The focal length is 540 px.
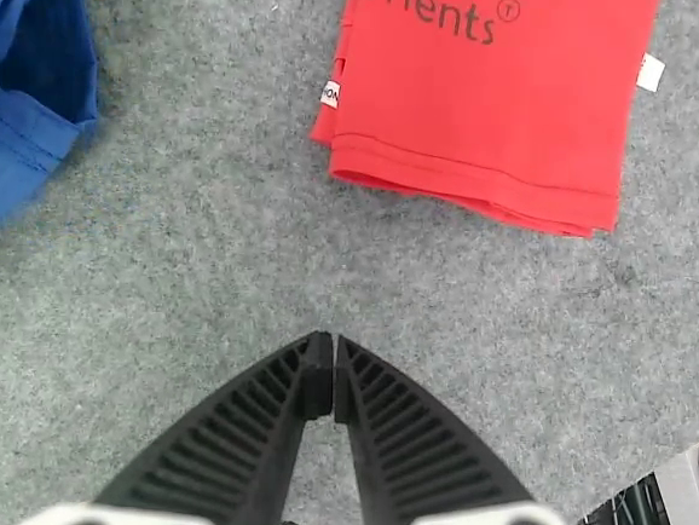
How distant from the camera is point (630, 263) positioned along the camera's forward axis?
0.294 meters

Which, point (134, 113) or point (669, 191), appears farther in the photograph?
point (669, 191)

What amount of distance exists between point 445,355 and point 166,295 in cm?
13.9

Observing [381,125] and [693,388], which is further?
[693,388]

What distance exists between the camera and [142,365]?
0.257m

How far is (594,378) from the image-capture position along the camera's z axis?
0.949 ft

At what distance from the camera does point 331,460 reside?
269mm

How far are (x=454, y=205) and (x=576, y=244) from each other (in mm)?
71

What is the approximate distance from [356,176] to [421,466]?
0.543 ft

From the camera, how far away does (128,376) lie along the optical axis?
256mm

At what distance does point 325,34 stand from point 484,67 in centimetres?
7.8

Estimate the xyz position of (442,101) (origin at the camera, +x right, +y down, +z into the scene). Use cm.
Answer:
(4.2, -7.4, 24.8)

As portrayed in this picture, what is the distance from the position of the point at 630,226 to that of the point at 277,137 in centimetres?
19.5

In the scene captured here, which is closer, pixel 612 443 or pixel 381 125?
pixel 381 125

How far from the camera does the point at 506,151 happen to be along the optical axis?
254 mm

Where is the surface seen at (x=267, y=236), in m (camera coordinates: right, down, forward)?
(-0.040, -0.013, 0.265)

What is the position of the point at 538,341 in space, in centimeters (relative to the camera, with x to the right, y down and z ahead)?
(10.0, 4.2, 28.5)

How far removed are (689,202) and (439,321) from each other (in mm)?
158

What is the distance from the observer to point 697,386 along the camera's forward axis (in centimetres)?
29.9

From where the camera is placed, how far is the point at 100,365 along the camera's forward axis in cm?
25.5

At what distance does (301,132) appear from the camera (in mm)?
266
